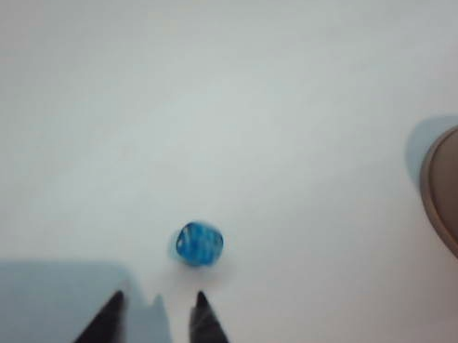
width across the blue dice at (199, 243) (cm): 1.7
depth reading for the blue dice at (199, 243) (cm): 14.9
